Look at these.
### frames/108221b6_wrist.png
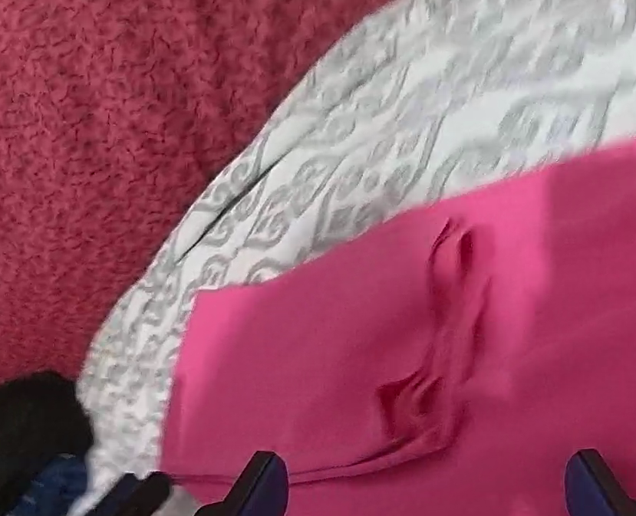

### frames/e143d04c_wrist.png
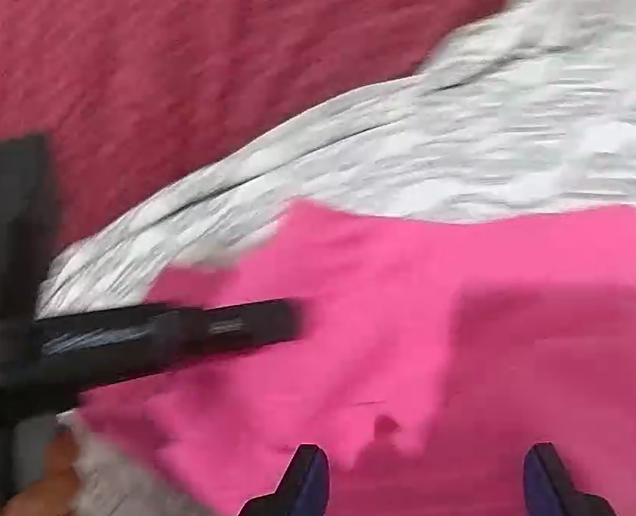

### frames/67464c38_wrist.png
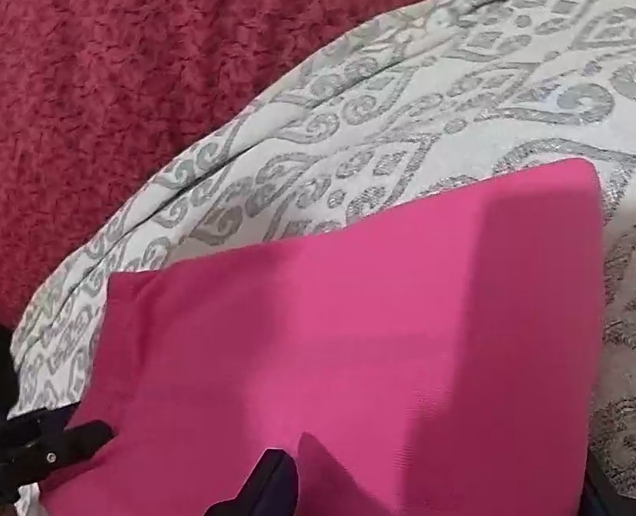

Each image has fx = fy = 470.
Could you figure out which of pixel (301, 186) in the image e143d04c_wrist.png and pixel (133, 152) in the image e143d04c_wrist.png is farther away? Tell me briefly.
The farther one is pixel (133, 152) in the image e143d04c_wrist.png.
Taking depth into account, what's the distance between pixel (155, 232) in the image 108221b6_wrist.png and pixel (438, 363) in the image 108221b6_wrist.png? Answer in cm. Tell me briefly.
I'd say 45.2 cm.
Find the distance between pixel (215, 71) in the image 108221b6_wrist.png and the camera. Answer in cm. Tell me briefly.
I'd say 42.6 cm.
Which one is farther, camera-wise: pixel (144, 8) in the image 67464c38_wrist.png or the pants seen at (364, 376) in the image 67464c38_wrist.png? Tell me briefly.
The more distant is pixel (144, 8) in the image 67464c38_wrist.png.
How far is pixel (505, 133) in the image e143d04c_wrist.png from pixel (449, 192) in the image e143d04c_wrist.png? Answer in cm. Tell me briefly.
The distance is about 9.8 cm.
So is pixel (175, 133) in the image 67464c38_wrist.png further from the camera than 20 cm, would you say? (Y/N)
Y
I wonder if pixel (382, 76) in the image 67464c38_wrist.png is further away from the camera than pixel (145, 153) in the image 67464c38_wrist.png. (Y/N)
N
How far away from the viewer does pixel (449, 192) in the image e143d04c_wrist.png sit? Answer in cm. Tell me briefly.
Close to 33.9 cm.
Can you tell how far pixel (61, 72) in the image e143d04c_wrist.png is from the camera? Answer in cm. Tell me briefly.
That's 47.7 cm.
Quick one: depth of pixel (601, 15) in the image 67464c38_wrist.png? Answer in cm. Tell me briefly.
That's 24.5 cm.
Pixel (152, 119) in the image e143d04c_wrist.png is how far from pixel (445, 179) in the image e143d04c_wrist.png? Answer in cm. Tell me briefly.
Close to 35.3 cm.
